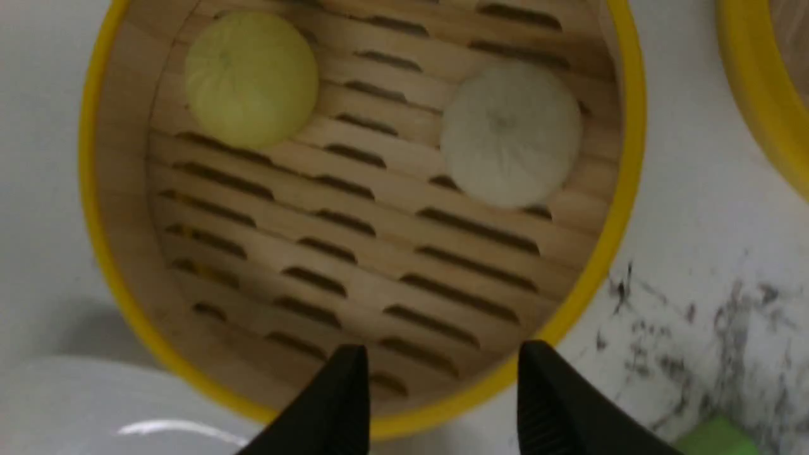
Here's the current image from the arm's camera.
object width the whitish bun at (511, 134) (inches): 2.2
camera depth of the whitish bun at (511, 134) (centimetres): 22.4
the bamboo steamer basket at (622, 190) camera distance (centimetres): 20.0
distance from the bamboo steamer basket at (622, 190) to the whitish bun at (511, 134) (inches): 1.9
